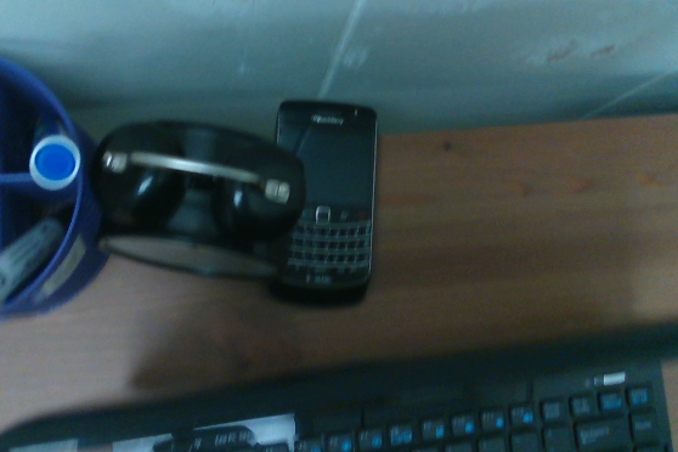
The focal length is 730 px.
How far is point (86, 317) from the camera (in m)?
0.410
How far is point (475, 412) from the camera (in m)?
0.386
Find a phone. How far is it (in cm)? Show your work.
Pixel: (327, 197)
Edge pixels: (320, 289), (328, 102)
Size in pixels = sqrt((328 - 320)**2 + (289 - 102)**2) = 187 px
True size ~ 10.7 cm
Depth = focal length * true size / size in pixels = 730 * 10.7 / 187 = 41.8 cm
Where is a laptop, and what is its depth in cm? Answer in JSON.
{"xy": [436, 421], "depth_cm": 38.4}
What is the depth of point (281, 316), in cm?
41.9
